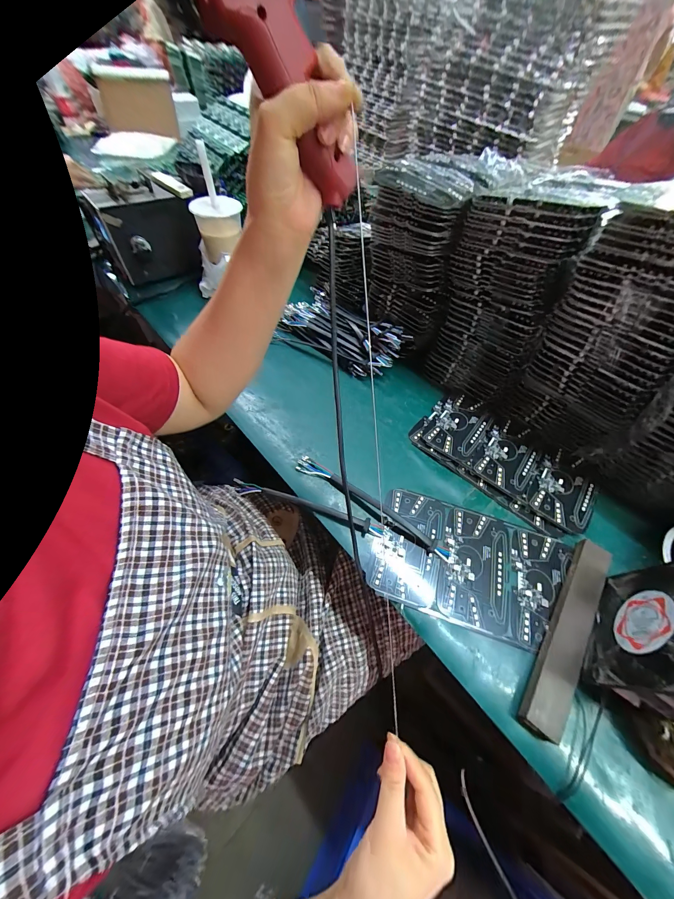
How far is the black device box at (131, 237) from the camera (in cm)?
56.1
